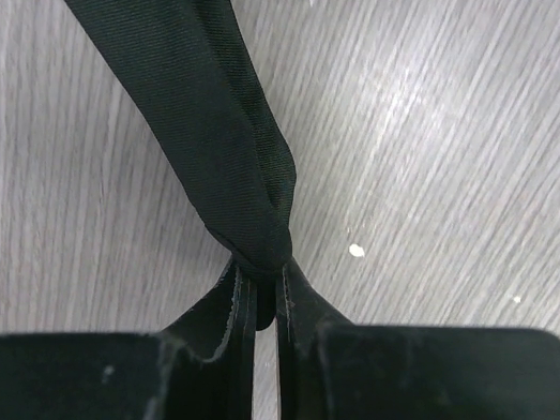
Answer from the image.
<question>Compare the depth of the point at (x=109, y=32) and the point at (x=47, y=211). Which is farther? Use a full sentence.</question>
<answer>Of the point at (x=109, y=32) and the point at (x=47, y=211), the more distant from the viewpoint is the point at (x=47, y=211).</answer>
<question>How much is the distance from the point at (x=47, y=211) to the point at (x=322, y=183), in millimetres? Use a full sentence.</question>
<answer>In the real scene, the point at (x=47, y=211) and the point at (x=322, y=183) are separated by 97 mm, point to point.</answer>
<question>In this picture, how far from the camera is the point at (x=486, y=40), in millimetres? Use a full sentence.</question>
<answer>Looking through the camera, the point at (x=486, y=40) is about 122 mm away.</answer>
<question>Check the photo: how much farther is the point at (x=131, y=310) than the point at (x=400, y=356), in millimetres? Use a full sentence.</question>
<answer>Measured from the camera, the point at (x=131, y=310) sits behind the point at (x=400, y=356) by 129 mm.</answer>
